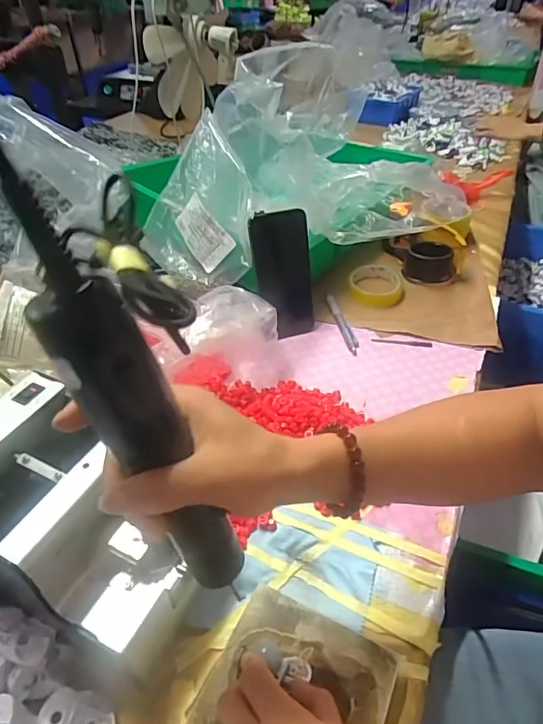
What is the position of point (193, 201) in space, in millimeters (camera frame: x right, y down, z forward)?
(-113, -233, 685)

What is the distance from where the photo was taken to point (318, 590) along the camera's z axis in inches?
15.42

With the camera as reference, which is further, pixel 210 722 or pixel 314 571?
pixel 314 571

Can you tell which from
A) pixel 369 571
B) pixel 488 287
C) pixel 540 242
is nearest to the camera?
pixel 369 571

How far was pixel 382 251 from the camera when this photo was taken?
832 mm

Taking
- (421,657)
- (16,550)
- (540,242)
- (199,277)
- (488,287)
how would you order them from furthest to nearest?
(540,242) → (488,287) → (199,277) → (421,657) → (16,550)

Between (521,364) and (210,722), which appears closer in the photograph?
(210,722)

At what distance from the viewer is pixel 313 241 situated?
0.689 metres

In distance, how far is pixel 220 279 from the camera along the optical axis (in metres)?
0.673

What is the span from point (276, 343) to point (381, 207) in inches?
12.60

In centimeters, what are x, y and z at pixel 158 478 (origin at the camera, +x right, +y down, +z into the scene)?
(-5.2, 5.3, 21.6)

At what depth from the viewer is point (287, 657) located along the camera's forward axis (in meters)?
0.327

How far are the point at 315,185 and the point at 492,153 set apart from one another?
765 millimetres

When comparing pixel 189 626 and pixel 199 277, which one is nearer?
pixel 189 626

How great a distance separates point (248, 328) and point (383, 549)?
0.861ft

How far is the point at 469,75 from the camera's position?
2162 millimetres

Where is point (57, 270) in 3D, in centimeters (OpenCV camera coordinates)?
(-7.9, -3.4, 17.4)

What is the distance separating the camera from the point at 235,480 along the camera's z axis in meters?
0.226

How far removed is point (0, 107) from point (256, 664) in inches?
35.10

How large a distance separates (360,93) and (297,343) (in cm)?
126.9

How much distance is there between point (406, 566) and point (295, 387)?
0.781 ft

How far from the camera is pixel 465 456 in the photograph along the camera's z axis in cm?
29.6

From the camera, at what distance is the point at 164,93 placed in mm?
1445
